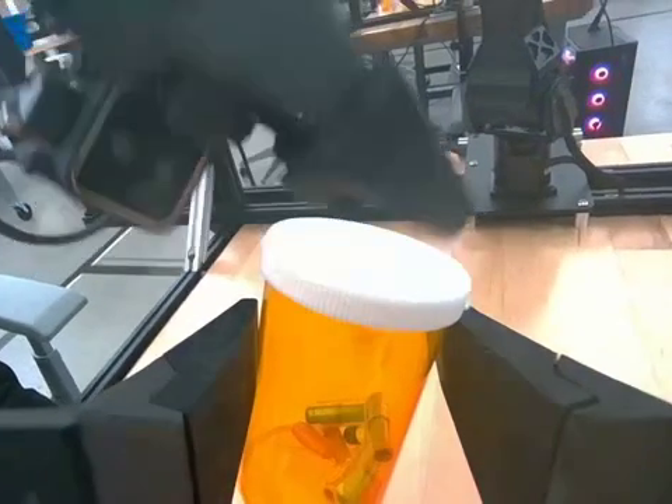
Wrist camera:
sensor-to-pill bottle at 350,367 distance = 3.4 inches
